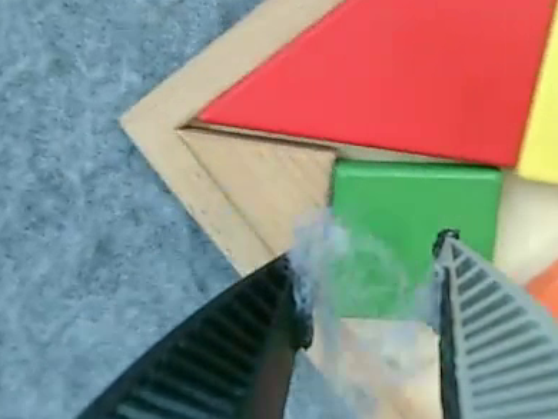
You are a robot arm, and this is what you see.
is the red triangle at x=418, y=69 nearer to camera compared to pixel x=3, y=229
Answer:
Yes
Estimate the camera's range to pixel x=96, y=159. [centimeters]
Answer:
Approximately 15.4 cm
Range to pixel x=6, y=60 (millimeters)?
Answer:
Approximately 151 mm
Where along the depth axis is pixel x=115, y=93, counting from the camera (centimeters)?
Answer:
Approximately 14.9 cm
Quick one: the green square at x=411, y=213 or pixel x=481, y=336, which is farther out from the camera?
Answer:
The green square at x=411, y=213
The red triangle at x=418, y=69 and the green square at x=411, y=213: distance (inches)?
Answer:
Approximately 1.2 in
